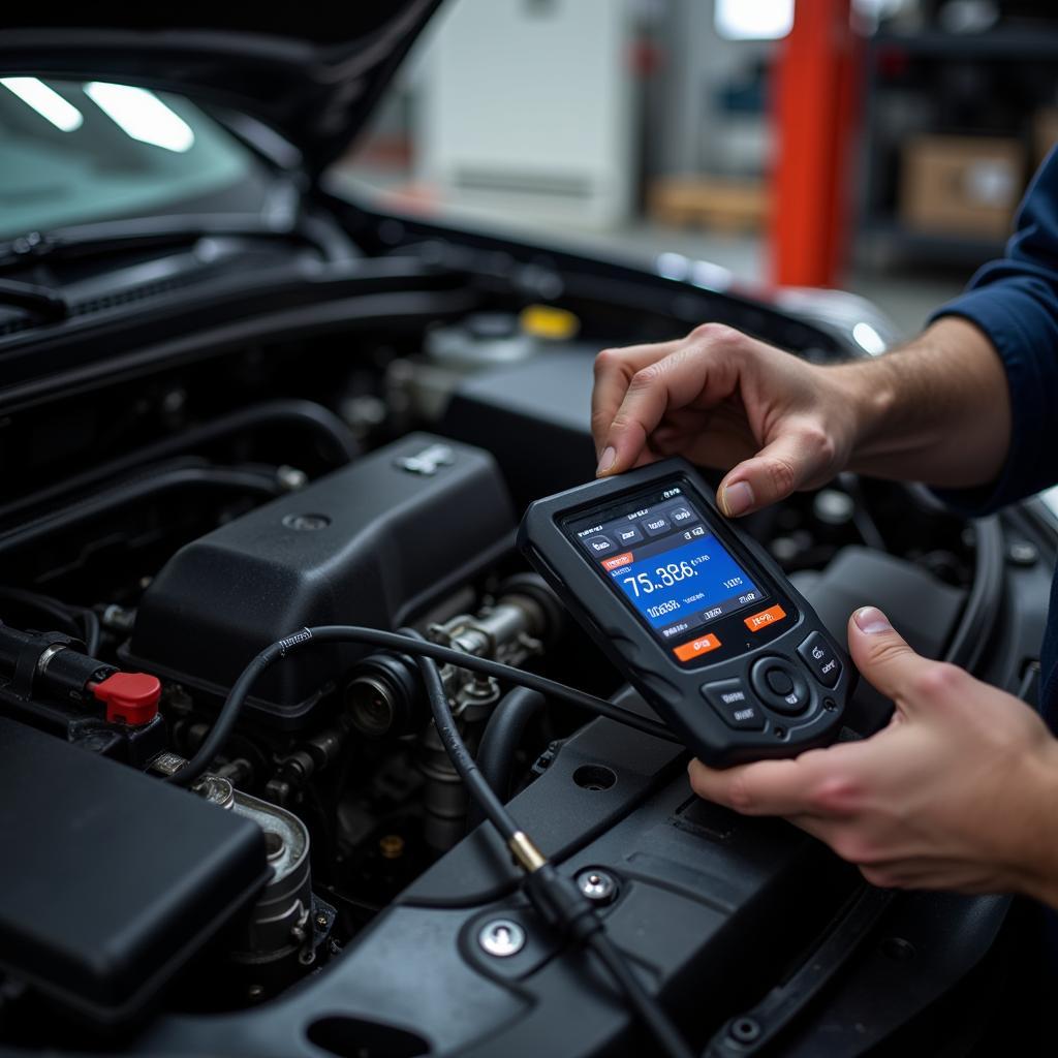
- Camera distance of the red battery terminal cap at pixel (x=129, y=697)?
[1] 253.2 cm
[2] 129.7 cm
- [2]
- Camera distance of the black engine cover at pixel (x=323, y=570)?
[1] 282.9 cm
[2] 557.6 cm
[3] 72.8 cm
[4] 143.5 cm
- [4]
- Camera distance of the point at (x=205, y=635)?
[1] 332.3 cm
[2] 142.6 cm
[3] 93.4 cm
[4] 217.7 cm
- [2]
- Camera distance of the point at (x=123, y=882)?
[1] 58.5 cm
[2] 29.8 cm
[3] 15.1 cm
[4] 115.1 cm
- [4]
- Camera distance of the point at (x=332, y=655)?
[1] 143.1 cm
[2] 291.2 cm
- [1]
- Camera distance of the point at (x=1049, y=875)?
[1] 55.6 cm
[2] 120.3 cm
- [2]
